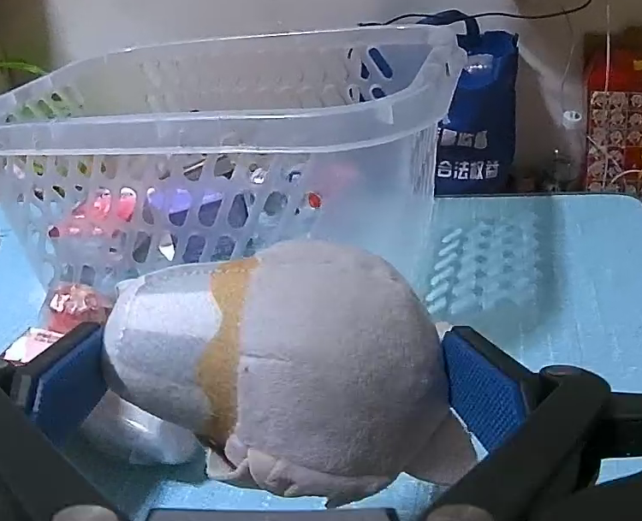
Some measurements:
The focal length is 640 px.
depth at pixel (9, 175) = 32.0cm.
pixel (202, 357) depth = 11.6cm.
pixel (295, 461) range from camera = 11.2cm.
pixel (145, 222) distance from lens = 30.7cm.
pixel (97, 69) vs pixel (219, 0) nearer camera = Pixel (97, 69).
